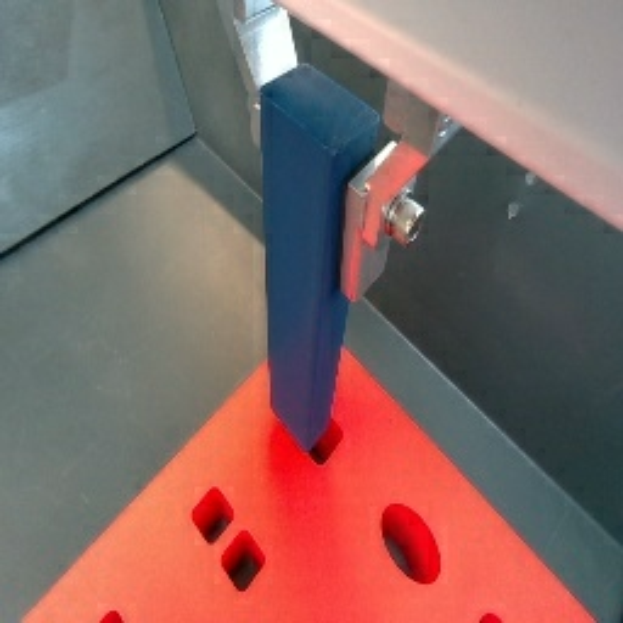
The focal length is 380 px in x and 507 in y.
Query: Are the camera and point <79, 64> separated by more than 90 cm?
(A) No (B) Yes
Result: A
Query: Camera distance of point <35, 183>?
(A) 22.7 cm (B) 34.3 cm
Result: B
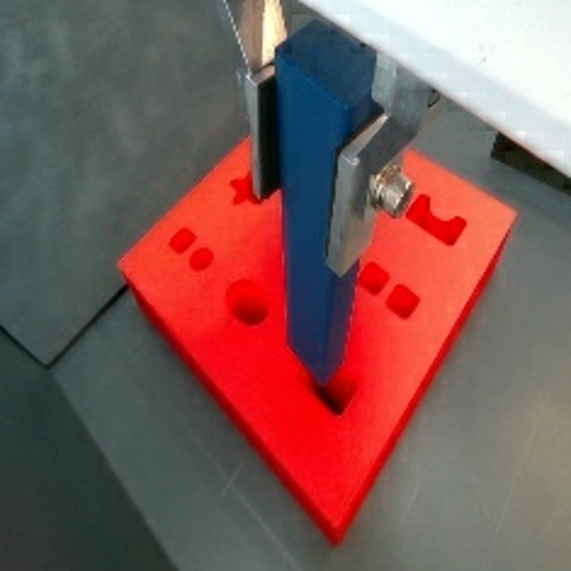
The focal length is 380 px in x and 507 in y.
Query: Are the camera and point <404, 35> separated by more than 6 cm?
(A) Yes (B) No
Result: A
Query: Camera distance of point <547, 530>?
(A) 13.8 cm (B) 24.0 cm
Result: B
